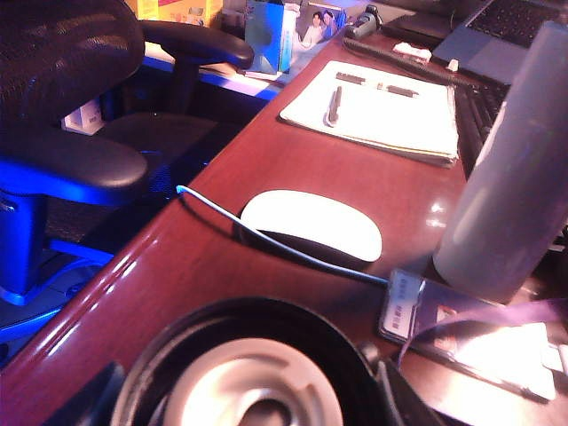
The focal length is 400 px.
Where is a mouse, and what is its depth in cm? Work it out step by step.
Pixel: (311, 224)
Edge pixels: (253, 199), (381, 252)
Apparent size = √((381 - 253)² + (252 - 199)²) = 139 px
Real size ≈ 11.4 cm
Depth = focal length · real size / apparent size = 400 · 11.4 / 139 = 32.8 cm
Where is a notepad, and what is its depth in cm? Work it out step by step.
Pixel: (374, 110)
Edge pixels: (305, 88), (456, 129)
Apparent size = √((456 - 305)² + (129 - 88)²) = 156 px
Real size ≈ 22.0 cm
Depth = focal length · real size / apparent size = 400 · 22.0 / 156 = 56.4 cm
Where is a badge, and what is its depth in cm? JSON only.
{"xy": [470, 334], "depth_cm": 26.3}
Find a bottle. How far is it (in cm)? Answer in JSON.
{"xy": [509, 169], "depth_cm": 25.0}
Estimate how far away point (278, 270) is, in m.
0.290
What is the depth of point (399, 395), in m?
0.086
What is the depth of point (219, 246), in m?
0.301
